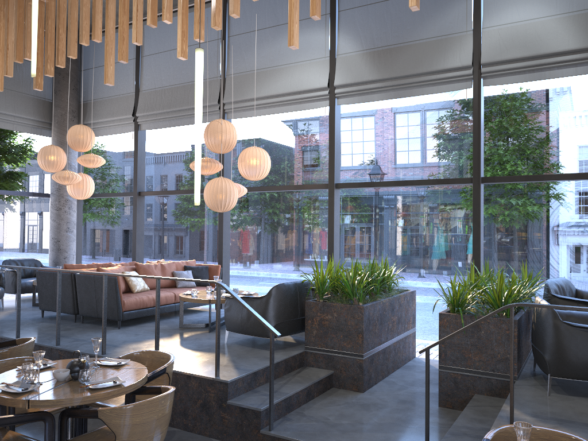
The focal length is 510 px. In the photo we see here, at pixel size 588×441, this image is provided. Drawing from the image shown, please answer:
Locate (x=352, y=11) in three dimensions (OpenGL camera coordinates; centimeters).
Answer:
(86, 307, -749)

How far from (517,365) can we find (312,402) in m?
1.93

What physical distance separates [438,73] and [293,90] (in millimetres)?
2215

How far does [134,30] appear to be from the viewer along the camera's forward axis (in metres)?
5.78

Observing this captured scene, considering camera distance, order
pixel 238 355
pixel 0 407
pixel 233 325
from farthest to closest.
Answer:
pixel 233 325 → pixel 238 355 → pixel 0 407

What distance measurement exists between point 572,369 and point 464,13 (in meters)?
4.70

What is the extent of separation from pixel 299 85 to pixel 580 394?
5.56 meters

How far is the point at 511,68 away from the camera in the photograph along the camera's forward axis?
633cm

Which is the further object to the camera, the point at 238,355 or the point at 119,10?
the point at 119,10

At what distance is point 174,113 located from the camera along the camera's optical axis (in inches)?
361

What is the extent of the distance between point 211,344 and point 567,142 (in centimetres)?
2023

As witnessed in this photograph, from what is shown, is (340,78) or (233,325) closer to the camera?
(233,325)

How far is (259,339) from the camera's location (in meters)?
6.18

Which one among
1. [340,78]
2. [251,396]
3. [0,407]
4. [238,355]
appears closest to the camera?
[0,407]

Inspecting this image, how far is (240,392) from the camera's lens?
461cm

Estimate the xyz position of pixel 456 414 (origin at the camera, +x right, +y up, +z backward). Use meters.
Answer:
(1.50, -1.79, -4.70)

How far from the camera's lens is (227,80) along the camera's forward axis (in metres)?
8.60

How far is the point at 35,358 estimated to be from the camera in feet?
11.7

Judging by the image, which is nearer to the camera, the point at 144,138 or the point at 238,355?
the point at 238,355

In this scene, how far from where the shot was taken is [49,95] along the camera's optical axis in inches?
408

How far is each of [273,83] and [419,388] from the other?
507 centimetres

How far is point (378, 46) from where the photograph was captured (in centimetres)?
726

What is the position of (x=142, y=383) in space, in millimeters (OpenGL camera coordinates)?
(-1116, -1201, -3743)
